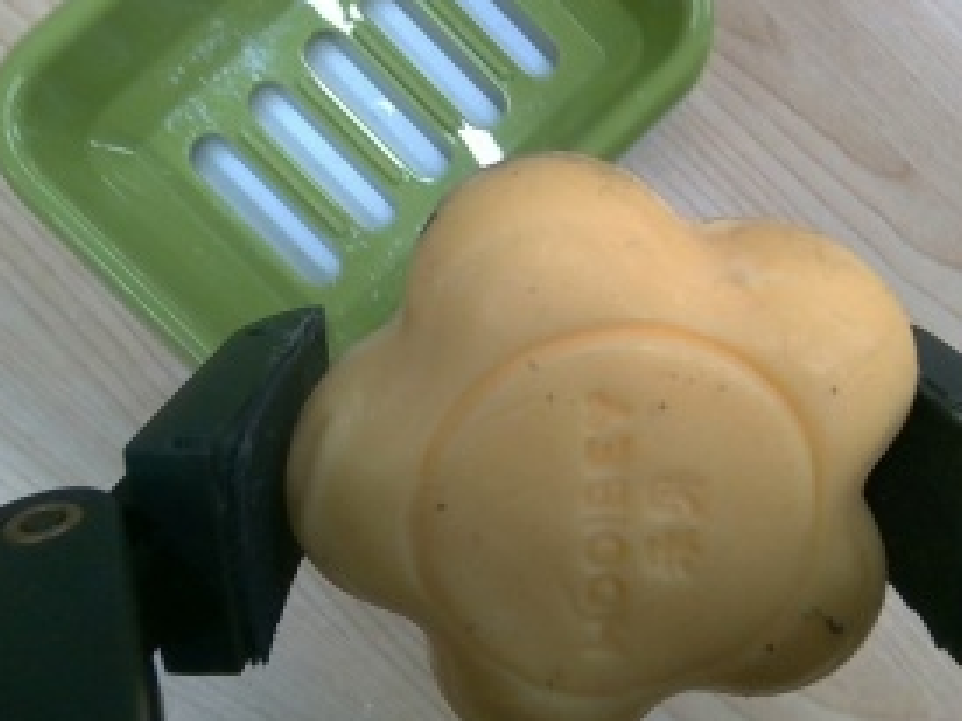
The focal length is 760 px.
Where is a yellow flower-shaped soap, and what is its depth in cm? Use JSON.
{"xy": [589, 446], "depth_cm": 6.5}
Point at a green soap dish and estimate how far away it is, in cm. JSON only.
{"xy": [292, 64], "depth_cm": 17.2}
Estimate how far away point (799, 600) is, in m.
0.072
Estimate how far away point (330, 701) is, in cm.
17.9
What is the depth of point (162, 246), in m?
0.160
